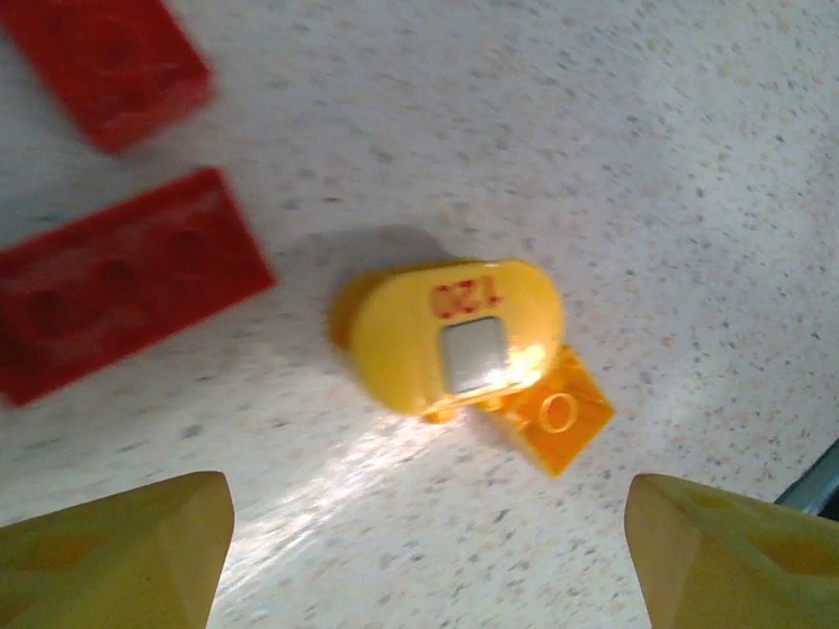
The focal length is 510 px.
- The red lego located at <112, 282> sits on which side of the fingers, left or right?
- Left
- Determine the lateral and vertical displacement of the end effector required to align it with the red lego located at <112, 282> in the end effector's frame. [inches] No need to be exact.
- 3 inches left; 1 inch up
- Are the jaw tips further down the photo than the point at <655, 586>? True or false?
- False
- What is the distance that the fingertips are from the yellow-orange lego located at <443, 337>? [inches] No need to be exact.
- About 2 inches
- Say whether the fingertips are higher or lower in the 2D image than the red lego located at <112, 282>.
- Lower
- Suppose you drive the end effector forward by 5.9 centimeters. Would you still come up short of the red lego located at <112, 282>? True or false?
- False
